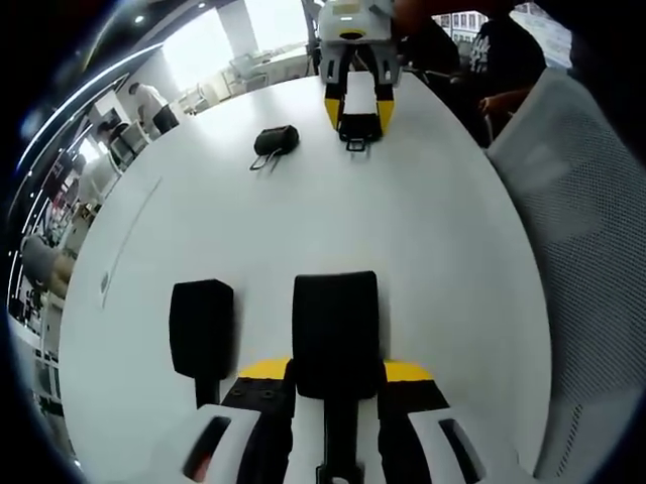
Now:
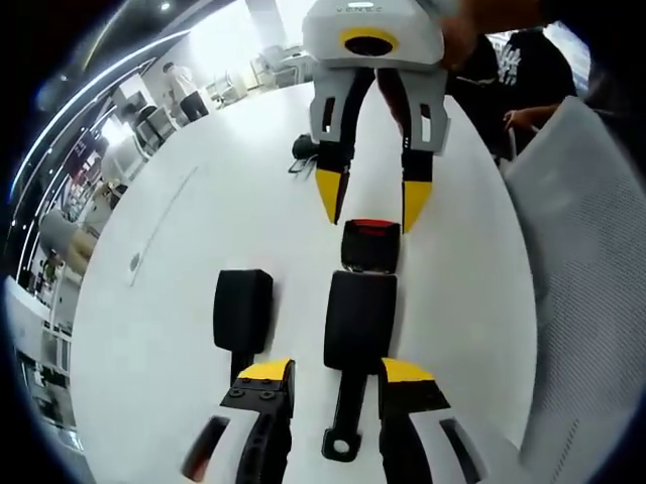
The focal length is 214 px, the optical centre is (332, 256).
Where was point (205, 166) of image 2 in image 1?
[170, 175]
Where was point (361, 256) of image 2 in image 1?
moved
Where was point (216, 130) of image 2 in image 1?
[183, 137]
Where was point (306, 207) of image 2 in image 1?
[269, 204]
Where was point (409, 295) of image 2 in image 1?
[396, 296]
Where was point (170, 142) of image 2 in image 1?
[140, 156]
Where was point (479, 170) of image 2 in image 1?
[461, 151]
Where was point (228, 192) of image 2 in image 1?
[190, 198]
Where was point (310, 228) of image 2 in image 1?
[273, 227]
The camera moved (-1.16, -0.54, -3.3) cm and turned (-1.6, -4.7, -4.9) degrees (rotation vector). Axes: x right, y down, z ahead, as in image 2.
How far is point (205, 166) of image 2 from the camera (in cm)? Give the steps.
Match in image 1: (170, 175)
Lens distortion: too large to triangulate
Depth by eye ≈ 35.2 cm
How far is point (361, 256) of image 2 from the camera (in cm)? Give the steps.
Match in image 1: it moved, so can't triangulate
Depth by eye ≈ 17.5 cm
